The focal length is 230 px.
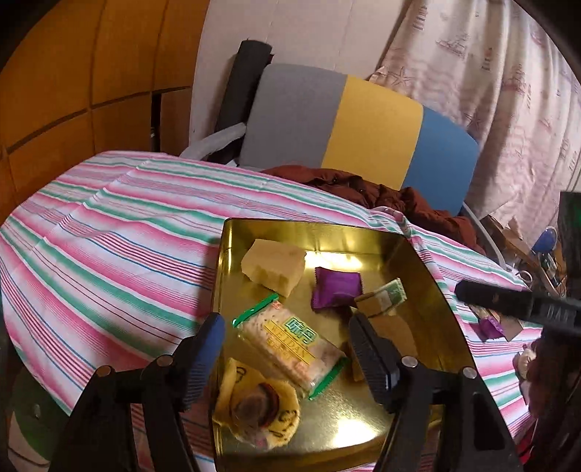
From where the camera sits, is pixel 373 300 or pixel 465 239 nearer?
pixel 373 300

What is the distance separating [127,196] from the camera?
36.0 centimetres

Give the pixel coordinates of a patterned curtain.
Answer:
(512, 89)

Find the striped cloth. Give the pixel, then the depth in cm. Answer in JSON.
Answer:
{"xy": [107, 233], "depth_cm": 27.6}

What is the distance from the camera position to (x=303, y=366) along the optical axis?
0.571 feet

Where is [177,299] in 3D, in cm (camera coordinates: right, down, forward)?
(-12.9, 7.1, 22.8)

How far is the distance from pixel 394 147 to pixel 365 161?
150mm

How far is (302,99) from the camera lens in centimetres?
86.6

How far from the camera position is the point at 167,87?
874 mm

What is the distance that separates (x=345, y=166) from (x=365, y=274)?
0.73 metres

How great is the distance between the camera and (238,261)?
0.951ft

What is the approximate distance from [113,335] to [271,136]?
96.5 cm

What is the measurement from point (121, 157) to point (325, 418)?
29.44 inches

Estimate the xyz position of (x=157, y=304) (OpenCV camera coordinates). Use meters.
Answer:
(-0.150, 0.075, 0.215)

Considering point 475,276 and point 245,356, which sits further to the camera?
point 475,276

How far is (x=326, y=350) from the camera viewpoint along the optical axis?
0.19 metres

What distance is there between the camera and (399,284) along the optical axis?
0.861 ft

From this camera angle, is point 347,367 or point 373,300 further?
point 373,300

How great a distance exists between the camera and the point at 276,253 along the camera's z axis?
0.903 feet
